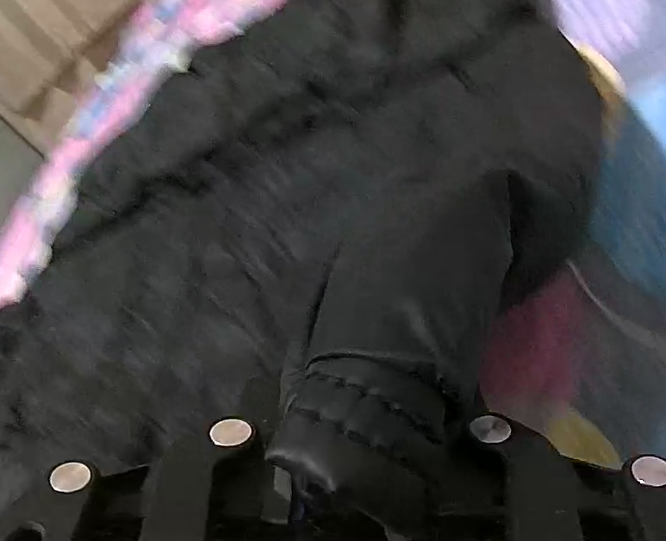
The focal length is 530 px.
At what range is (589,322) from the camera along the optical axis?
7.13 inches

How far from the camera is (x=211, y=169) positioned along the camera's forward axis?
14.46 inches

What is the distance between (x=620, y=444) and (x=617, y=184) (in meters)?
0.111

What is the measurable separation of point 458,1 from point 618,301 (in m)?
0.225

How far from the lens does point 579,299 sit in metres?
0.188

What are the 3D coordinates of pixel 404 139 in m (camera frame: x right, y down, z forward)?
(0.037, -0.067, 0.266)

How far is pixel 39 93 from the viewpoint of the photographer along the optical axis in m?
2.228

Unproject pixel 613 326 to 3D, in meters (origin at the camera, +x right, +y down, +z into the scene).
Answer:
(0.101, 0.023, 0.174)

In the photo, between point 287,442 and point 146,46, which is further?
point 146,46

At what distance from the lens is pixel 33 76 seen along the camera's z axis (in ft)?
7.017

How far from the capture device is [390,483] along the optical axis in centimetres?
7.3

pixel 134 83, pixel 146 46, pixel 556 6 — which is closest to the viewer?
pixel 556 6

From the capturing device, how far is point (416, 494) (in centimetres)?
7.4

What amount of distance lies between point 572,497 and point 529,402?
120 millimetres

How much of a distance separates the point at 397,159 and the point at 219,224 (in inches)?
4.92

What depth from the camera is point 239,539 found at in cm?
7.2

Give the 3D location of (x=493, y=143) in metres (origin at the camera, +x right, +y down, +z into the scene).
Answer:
(0.071, -0.056, 0.223)

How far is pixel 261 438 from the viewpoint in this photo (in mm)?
87

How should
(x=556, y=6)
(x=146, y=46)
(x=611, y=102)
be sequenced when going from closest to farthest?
(x=611, y=102) < (x=556, y=6) < (x=146, y=46)

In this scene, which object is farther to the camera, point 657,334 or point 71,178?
point 71,178

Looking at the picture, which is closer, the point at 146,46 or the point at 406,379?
the point at 406,379

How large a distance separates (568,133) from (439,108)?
80mm

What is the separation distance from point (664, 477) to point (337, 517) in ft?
0.168
